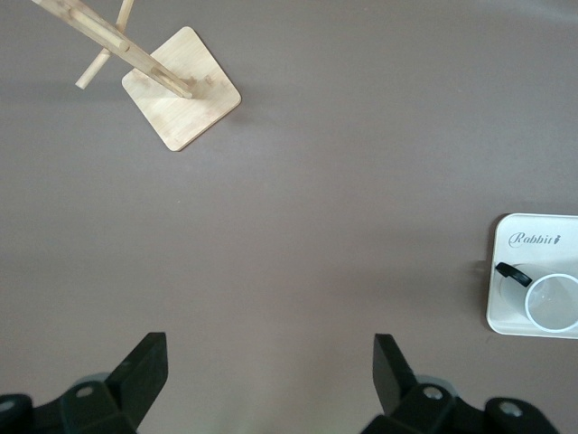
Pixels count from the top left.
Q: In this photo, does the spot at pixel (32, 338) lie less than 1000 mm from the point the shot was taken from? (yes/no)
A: yes
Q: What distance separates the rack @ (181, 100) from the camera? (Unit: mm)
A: 623 mm.
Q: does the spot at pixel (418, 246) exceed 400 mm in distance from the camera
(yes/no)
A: yes
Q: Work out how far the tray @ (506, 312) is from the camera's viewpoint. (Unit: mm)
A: 626 mm.
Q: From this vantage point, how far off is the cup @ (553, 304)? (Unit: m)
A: 0.582 m, roughly.
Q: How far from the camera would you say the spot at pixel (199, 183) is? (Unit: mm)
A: I'd say 642 mm.
